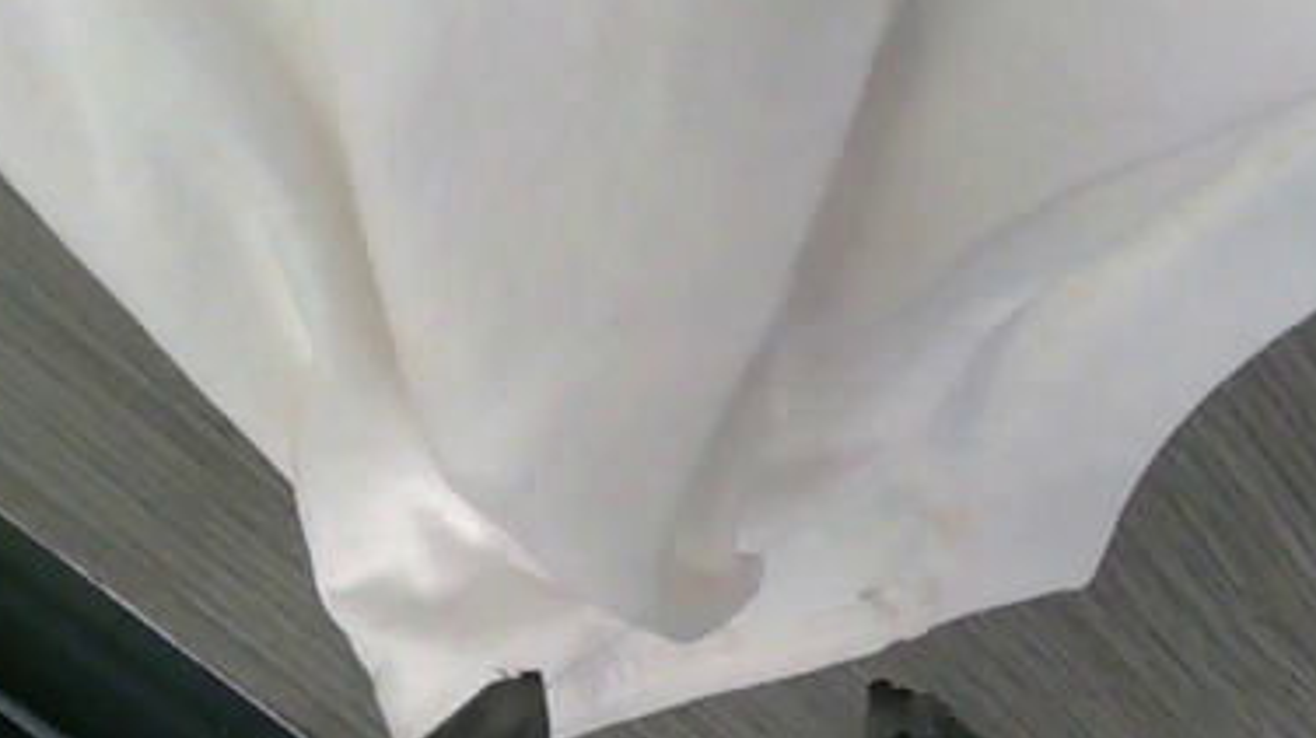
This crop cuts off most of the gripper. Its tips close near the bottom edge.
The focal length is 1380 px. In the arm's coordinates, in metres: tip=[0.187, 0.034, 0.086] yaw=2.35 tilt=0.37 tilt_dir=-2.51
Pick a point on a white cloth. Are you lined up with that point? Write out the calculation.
White cloth: at (712, 162)
Where the gripper would land: (693, 467)
Error right in the picture ≈ 0.003 m
Error up in the picture ≈ 0.045 m
Picture right, in the arm's axes = (cos(yaw), sin(yaw)) = (cos(2.35), sin(2.35)) = (-0.703, 0.711)
Picture up, in the arm's axes = (-sin(yaw), cos(yaw)) = (-0.711, -0.703)
Move = error right × picture right + error up × picture up = 0.003 × (-0.703, 0.711) + 0.045 × (-0.711, -0.703) = (-0.034, -0.030) m
Target = tip + move = (0.187, 0.034) + (-0.034, -0.030) = (0.153, 0.004) m
Distance to move = √((-0.034)² + (-0.030)²) = 0.045 m
Lined up (within 0.02 m)? 0.045 ≥ 0.02, so no
